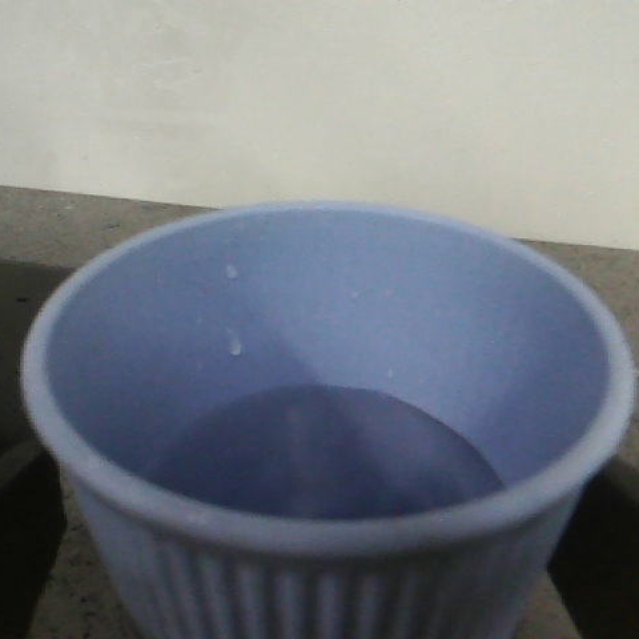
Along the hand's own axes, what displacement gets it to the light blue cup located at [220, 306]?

1.7 centimetres left, 2.9 centimetres up and 1.4 centimetres forward

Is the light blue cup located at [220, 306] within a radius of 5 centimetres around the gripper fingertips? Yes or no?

yes

